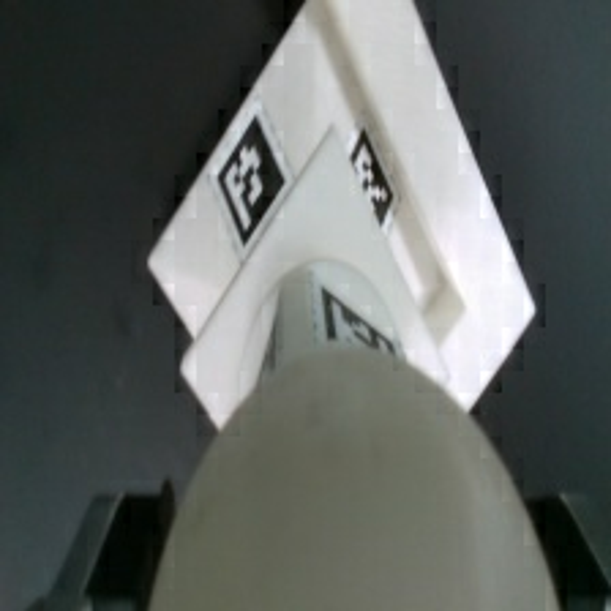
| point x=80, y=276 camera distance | 0.179 meters |
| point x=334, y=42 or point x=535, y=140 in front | Point x=334, y=42 |
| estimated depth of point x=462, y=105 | 0.180 meters |
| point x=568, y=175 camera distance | 0.189 meters |
